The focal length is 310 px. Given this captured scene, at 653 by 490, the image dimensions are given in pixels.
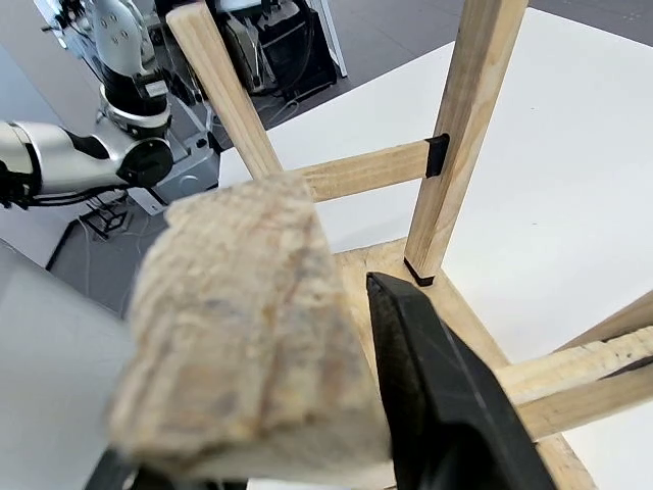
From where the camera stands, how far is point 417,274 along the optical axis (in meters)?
0.28

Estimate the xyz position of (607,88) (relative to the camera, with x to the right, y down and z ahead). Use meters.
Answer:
(0.340, -0.210, 0.364)

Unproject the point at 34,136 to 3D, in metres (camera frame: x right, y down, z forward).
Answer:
(-0.284, -0.126, 0.301)

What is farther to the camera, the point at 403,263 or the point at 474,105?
the point at 403,263

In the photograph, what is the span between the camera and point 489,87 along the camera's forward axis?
0.15 metres

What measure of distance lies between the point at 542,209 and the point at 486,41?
8.81 inches

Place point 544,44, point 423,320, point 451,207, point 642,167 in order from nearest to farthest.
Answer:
point 423,320, point 451,207, point 642,167, point 544,44

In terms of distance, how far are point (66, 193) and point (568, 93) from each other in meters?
0.60

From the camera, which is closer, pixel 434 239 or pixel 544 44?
pixel 434 239

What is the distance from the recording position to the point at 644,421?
7.59 inches

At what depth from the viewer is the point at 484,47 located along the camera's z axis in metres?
0.14

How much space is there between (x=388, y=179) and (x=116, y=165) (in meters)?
0.34

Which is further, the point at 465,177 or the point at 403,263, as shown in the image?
the point at 403,263

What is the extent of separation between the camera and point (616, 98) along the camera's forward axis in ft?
1.15

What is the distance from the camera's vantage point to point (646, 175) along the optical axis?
0.28 m

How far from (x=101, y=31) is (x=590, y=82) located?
0.55m

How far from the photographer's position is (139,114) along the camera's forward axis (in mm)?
354

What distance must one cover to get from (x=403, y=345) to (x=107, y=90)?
41.6 cm

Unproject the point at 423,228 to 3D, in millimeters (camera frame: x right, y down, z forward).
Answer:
(79, -28, 241)

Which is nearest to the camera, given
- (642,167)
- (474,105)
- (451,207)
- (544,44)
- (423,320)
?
(423,320)

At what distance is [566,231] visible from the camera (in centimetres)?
28.3

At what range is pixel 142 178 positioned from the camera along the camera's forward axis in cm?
39.4

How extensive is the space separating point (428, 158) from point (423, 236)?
74mm
